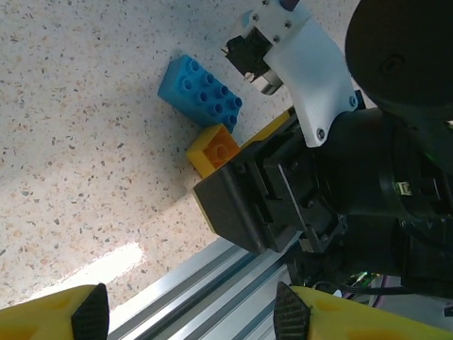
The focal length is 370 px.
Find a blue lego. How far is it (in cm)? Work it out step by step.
Position in the image: (190, 89)
Opposite edges: (167, 71), (236, 121)
Span in pixels = √((236 - 167)² + (121 - 71)²) = 85 px
Real span ≈ 6.5 cm
Distance = focal length · real span / span in pixels = 370 · 6.5 / 85 = 28.3 cm
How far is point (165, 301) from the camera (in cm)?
26.1
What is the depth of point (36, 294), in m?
0.207
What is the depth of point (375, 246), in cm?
35.0
